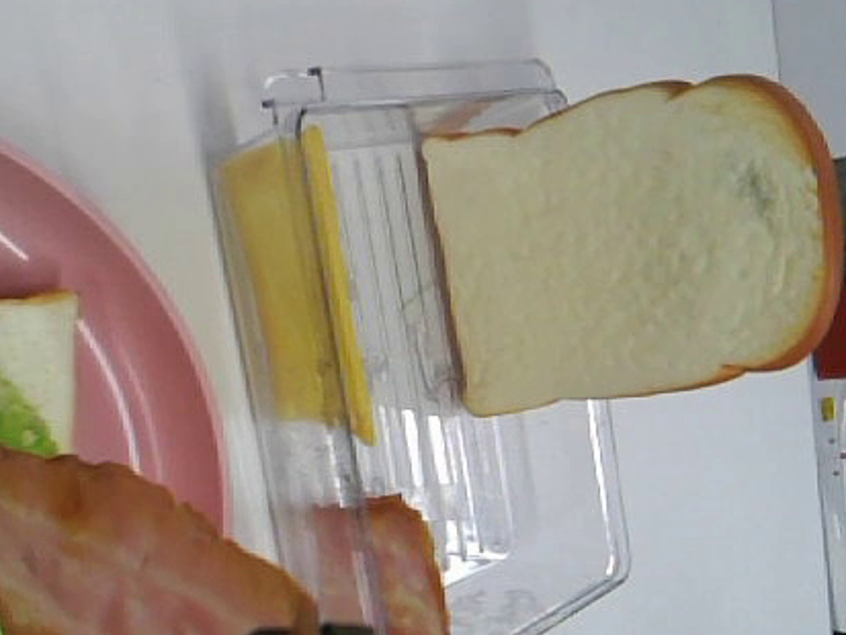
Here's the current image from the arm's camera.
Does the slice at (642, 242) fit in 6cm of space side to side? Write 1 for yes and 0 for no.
0
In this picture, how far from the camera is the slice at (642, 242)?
Its depth is about 0.338m.
